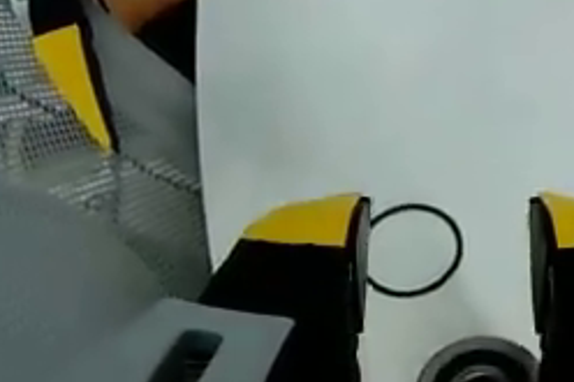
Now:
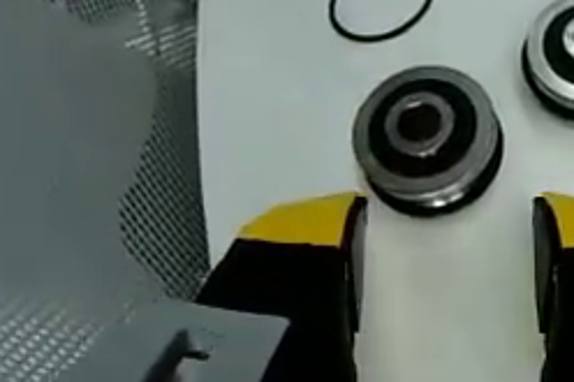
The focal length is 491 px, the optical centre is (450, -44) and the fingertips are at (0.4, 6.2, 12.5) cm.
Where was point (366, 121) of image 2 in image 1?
out of view
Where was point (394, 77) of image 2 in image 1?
[445, 349]
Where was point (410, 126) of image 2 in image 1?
out of view
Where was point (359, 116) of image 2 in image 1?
out of view
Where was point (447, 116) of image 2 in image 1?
out of view
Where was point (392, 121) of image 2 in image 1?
out of view
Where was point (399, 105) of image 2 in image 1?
[459, 376]
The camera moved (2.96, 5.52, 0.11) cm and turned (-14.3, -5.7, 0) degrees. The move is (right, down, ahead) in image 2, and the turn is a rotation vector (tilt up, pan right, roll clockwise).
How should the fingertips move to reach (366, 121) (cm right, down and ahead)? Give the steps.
In image 1: out of view, so can't triangulate
Estimated depth ≈ 13.6 cm
Right of the camera ≈ -2.4 cm
Down from the camera ≈ 4.8 cm
From the fingertips = (right, down, depth) − fingertips = (-2.4, 4.8, 13.6) − (0.4, 6.2, 12.5) = (-2.8, -1.4, 1.1) cm
If I closed now, would that point be between the fingertips? maybe
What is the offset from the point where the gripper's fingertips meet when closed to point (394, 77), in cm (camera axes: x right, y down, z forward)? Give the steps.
In image 1: (445, 349)
Lens distortion: too large to triangulate
Estimated depth ≈ 14.6 cm
Right of the camera = (x − centre x) × depth / focal length = (394 − 450) × 14.6 / 491 = -1.7 cm
Down from the camera = (y − centre y) × depth / focal length = (77 − (-44)) × 14.6 / 491 = 3.6 cm
From the fingertips = (right, down, depth) − fingertips = (-1.7, 3.6, 14.6) − (0.4, 6.2, 12.5) = (-2.1, -2.6, 2.1) cm
If I closed now, would that point be between the fingertips? no
